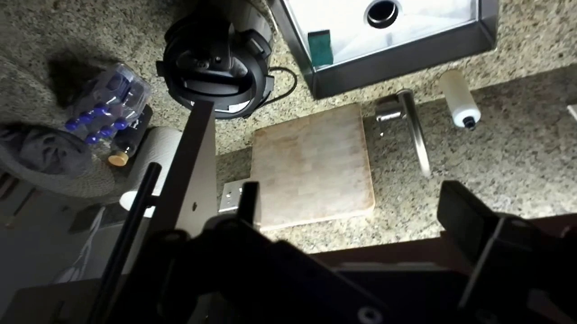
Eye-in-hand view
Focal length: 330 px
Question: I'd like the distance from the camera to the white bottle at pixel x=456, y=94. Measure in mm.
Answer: About 911 millimetres from the camera.

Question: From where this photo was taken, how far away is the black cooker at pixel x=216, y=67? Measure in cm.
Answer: It's 66.9 centimetres away.

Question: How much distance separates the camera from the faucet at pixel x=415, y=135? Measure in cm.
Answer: Maybe 73.3 centimetres.

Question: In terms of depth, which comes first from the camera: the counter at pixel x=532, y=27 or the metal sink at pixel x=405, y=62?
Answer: It's the counter.

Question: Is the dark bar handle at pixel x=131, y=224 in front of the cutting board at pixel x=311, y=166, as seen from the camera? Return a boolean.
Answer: True

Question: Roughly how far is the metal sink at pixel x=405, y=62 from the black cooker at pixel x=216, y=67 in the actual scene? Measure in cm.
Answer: roughly 63.3 centimetres

